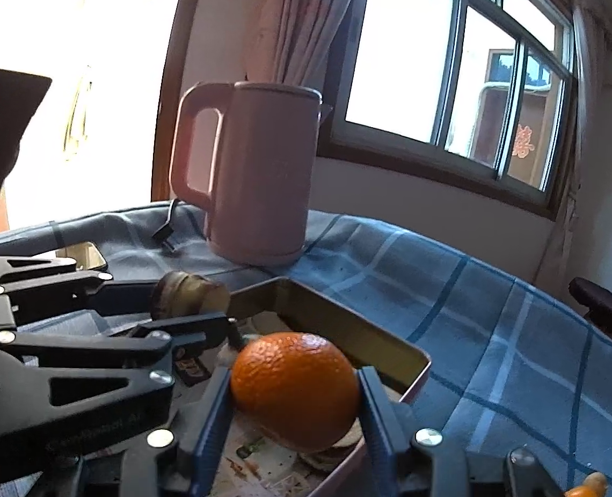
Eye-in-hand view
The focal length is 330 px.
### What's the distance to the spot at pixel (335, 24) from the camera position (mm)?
897

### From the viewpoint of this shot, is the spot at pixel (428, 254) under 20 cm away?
Nope.

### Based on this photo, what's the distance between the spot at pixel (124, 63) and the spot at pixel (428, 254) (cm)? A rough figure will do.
116

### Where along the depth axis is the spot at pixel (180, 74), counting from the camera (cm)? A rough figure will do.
91

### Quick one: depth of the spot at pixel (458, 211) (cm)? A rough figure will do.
151

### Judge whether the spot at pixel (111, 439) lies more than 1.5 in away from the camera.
Yep.

